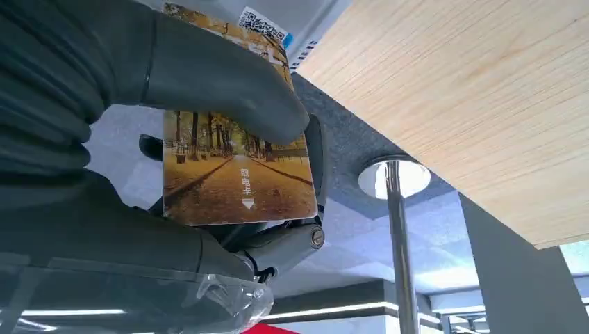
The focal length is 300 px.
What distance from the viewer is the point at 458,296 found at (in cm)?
265.4

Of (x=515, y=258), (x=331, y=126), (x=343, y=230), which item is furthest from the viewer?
(x=343, y=230)

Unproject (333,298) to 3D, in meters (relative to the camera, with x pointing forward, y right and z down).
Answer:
(2.920, 0.366, 1.254)

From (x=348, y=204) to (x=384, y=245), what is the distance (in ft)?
1.834

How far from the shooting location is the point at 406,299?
1108 mm

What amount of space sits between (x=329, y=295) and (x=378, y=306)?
52.7 cm

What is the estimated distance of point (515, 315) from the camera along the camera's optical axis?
2.320ft

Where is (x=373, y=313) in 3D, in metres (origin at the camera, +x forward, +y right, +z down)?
(2.602, 0.677, 1.253)

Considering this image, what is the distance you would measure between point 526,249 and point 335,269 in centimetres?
180.8

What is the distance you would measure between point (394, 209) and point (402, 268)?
0.295m

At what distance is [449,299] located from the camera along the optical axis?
2695 mm

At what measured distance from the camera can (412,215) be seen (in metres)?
1.632

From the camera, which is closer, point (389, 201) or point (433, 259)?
point (389, 201)

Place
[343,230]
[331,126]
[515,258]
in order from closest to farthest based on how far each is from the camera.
[515,258] → [331,126] → [343,230]

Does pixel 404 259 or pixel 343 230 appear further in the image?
pixel 343 230

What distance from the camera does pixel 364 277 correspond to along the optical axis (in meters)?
2.514

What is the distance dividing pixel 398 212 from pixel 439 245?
75.3 centimetres

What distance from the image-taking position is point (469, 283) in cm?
238.0

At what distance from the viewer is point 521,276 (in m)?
0.741

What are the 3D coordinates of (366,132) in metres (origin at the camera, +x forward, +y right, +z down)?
(1.202, 0.283, -0.147)

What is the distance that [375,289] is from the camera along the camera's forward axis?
267.0 centimetres

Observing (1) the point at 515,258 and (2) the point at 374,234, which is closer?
(1) the point at 515,258

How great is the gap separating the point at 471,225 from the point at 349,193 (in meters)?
0.726
